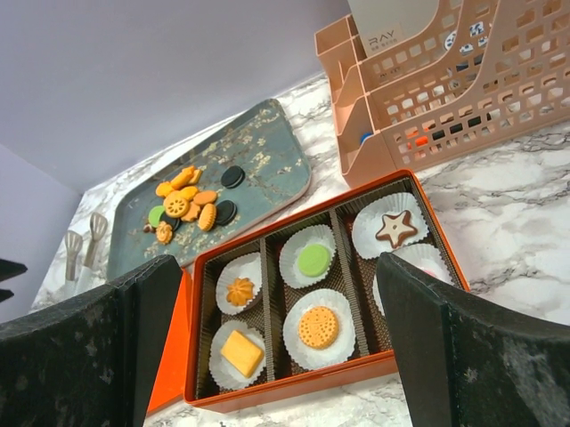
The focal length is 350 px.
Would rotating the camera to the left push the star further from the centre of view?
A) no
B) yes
B
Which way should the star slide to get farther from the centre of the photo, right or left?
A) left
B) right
B
